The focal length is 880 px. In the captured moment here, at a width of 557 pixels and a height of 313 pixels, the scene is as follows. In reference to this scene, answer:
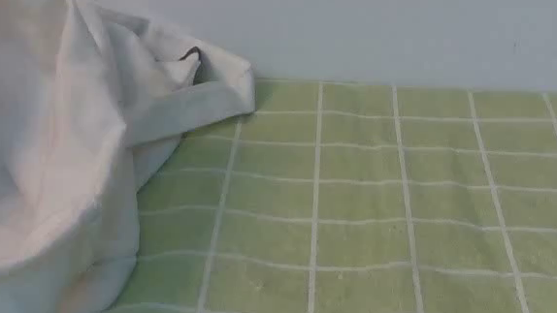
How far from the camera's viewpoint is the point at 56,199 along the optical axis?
39.5 centimetres

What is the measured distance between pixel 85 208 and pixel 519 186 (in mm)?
264

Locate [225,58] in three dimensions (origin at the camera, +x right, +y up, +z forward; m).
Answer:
(-0.034, 0.062, 0.564)

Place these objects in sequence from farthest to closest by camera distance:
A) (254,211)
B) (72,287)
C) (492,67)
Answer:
(492,67) > (254,211) > (72,287)

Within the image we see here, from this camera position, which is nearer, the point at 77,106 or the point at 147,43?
the point at 77,106

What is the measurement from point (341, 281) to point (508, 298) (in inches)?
3.19

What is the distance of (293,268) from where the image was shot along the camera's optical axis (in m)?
0.430

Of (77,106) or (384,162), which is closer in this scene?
(77,106)

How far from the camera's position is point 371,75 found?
1.987 feet

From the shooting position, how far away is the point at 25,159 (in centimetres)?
44.3

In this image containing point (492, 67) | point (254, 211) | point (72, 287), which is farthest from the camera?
point (492, 67)

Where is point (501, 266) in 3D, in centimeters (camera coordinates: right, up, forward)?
(11.3, -5.6, 44.3)

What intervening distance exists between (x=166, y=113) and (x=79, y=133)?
0.100 metres

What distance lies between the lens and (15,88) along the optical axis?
1.478ft

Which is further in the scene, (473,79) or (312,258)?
(473,79)

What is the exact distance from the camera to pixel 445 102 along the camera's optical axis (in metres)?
0.587

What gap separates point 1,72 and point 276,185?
157mm

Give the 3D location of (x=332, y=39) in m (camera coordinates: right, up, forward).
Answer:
(0.036, 0.077, 0.590)

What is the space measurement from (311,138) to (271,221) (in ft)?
0.299

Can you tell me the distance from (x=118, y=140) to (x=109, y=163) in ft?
0.049

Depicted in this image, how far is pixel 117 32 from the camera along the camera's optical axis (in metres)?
0.498

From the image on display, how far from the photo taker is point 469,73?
1.974ft

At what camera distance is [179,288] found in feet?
1.353
